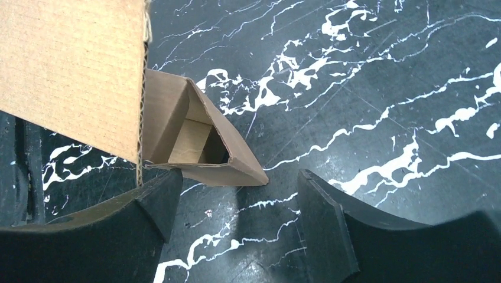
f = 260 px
Q1. Which side of the fingers is the paper box @ 75,88 on, and how far over (centimetres)?
A1. left: 7.6

Q2. What depth would a depth sensor at the camera report for the paper box @ 75,88 (centimetres)?
A2. 12.2

